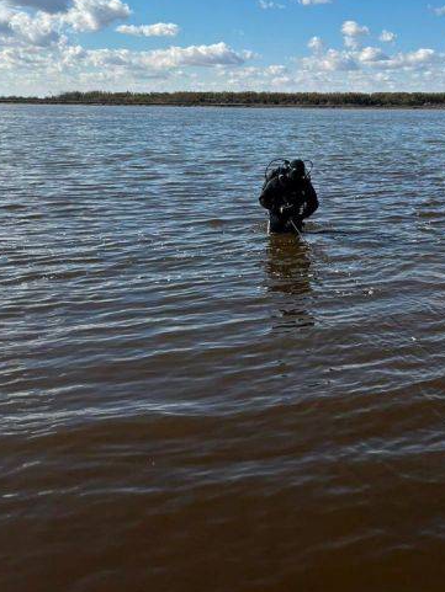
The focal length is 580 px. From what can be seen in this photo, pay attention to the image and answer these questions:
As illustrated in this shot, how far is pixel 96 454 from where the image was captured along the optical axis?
16.0 ft

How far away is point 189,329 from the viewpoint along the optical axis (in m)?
7.26

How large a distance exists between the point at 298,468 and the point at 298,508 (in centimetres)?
46

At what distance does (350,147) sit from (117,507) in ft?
116

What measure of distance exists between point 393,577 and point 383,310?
4695 mm

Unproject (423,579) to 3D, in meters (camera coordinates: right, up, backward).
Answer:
(1.18, -1.65, -3.50)

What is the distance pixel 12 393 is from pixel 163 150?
28.1 meters

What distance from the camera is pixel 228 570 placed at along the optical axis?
3670 millimetres

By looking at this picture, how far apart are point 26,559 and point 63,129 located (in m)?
51.2

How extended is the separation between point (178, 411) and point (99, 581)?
6.22 ft

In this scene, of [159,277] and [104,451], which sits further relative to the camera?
[159,277]

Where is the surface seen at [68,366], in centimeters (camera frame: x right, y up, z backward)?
(-159, -71, -639)

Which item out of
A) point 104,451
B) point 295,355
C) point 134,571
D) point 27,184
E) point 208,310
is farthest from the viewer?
point 27,184

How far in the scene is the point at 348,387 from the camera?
5782 mm

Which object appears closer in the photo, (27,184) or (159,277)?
(159,277)

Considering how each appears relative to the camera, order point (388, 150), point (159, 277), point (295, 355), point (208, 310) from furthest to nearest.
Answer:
1. point (388, 150)
2. point (159, 277)
3. point (208, 310)
4. point (295, 355)

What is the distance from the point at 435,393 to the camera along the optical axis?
5.56 metres

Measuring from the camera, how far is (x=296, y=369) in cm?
622

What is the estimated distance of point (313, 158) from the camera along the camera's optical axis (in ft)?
97.4

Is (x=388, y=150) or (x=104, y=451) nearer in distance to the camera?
(x=104, y=451)

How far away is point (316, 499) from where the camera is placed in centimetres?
422

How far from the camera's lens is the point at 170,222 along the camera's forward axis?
13511mm

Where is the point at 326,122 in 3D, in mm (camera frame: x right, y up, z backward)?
(13507, 22742, -73685)
